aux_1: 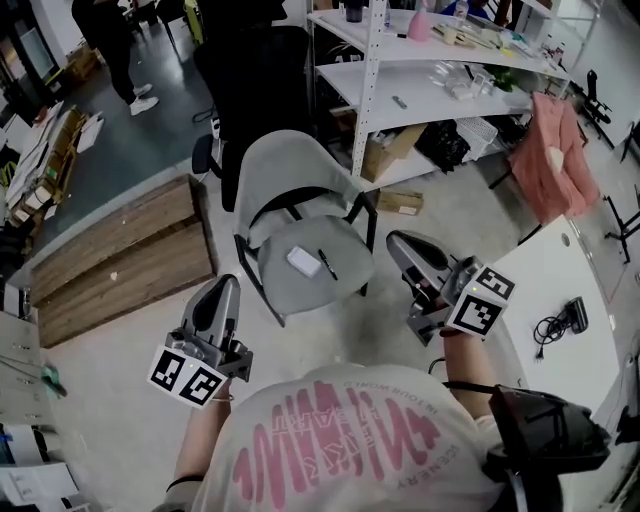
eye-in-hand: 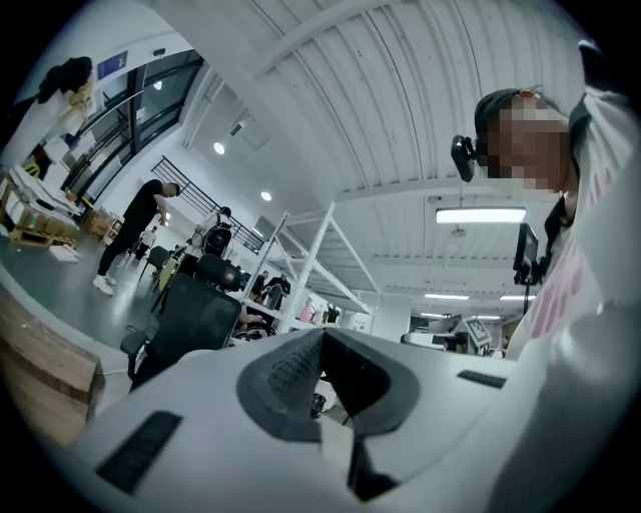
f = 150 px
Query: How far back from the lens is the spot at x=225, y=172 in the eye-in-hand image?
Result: 5.17 m
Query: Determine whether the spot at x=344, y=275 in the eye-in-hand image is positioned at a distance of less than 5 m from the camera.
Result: yes
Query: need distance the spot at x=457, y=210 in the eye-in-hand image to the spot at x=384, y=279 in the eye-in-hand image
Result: 3.38 m
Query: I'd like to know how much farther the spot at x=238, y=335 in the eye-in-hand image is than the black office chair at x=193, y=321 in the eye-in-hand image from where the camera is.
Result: 0.55 m
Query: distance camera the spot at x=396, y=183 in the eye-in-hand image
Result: 1.68 m
